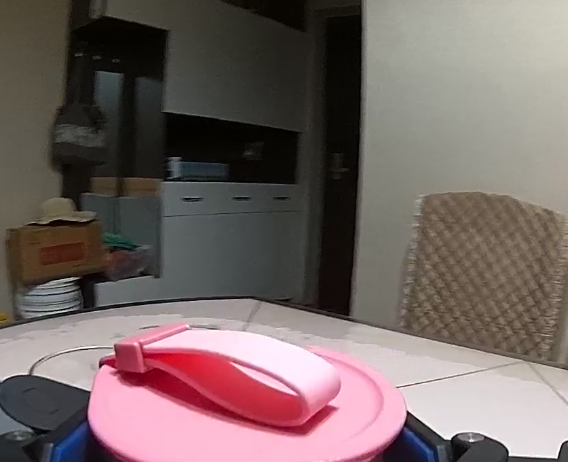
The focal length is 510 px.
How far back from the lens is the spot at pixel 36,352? 51 cm
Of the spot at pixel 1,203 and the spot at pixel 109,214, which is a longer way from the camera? the spot at pixel 109,214
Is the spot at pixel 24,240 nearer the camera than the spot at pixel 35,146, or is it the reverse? the spot at pixel 24,240
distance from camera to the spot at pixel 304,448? 10 cm
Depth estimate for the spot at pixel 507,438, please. 38 cm
